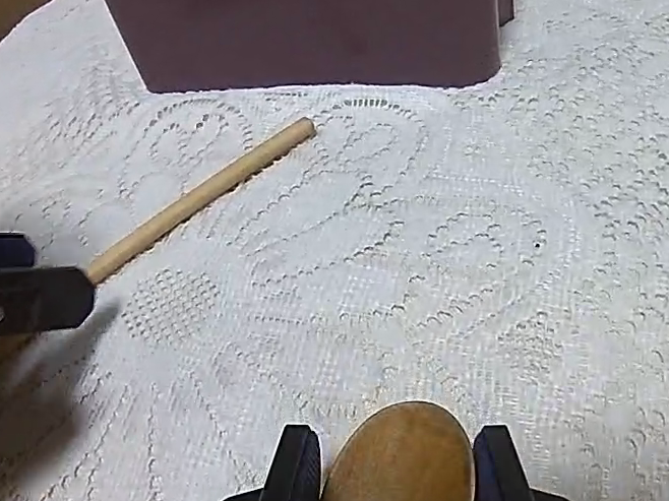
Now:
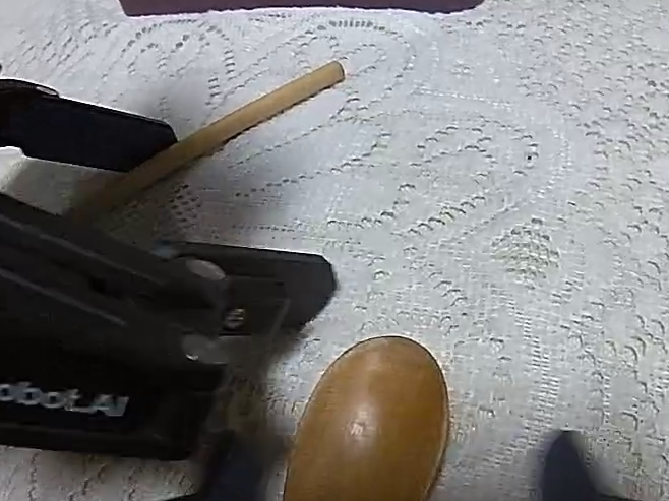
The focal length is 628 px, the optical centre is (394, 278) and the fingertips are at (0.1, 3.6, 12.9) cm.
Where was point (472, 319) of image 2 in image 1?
[476, 416]
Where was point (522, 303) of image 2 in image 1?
[524, 400]
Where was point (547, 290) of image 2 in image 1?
[550, 386]
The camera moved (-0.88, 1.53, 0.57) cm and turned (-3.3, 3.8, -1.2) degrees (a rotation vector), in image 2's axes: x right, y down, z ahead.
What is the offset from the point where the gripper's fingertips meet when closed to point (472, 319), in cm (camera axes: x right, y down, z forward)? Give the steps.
In image 1: (476, 416)
Lens distortion: small
With the camera's turn undone = (476, 416) rotated by (3.3, -3.8, 1.2) degrees = (431, 379)
Disparity in y = 379 − 319 = 60 px
Pixels from centre = 379 − 278 = 101 px
Depth = (focal length × move down − pixels from centre × move ahead) ÷ disparity = (628 × 1.53 − 101 × 0.57) ÷ 60 = (960.84 − 57.57) ÷ 60 = 903.27 ÷ 60 = 15.1 cm
Right of the camera = (x − centre x) × depth ÷ focal length = (472 − 394) × 15.1 ÷ 628 = 1.9 cm
Down from the camera = (y − centre y) × depth ÷ focal length = (319 − 278) × 15.1 ÷ 628 = 1.0 cm
Offset = (right, down, depth) − fingertips = (1.9, 1.0, 15.1) − (0.1, 3.6, 12.9) = (1.8, -2.6, 2.2) cm
Between the fingers? no
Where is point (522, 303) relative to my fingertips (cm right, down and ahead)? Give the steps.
In image 1: (524, 400)
Lens distortion: small
With the camera's turn undone = (524, 400) rotated by (3.3, -3.8, 1.2) degrees = (478, 364)
Disparity in y = 364 − 303 = 61 px
Pixels from centre = 364 − 278 = 86 px
Depth = (focal length × move down − pixels from centre × move ahead) ÷ disparity = (628 × 1.53 − 86 × 0.57) ÷ 61 = (960.84 − 49.02) ÷ 61 = 911.82 ÷ 61 = 14.9 cm
Right of the camera = (x − centre x) × depth ÷ focal length = (522 − 394) × 14.9 ÷ 628 = 3.0 cm
Down from the camera = (y − centre y) × depth ÷ focal length = (303 − 278) × 14.9 ÷ 628 = 0.6 cm
Offset = (right, down, depth) − fingertips = (3.0, 0.6, 14.9) − (0.1, 3.6, 12.9) = (2.9, -3.0, 2.0) cm
Between the fingers? no
